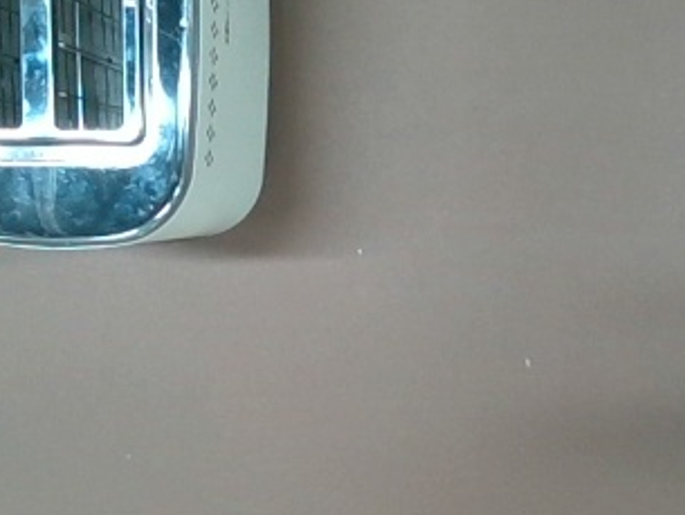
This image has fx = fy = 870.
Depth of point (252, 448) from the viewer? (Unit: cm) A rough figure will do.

Around 63 centimeters.

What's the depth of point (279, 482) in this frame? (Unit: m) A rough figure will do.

Around 0.63 meters.

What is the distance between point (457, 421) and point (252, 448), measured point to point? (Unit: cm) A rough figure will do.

Around 15 centimeters.

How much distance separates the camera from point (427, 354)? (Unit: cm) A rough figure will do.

Around 61 centimeters.

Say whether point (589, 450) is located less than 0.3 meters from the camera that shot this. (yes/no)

No.

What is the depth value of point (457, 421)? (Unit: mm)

Around 606 millimeters.

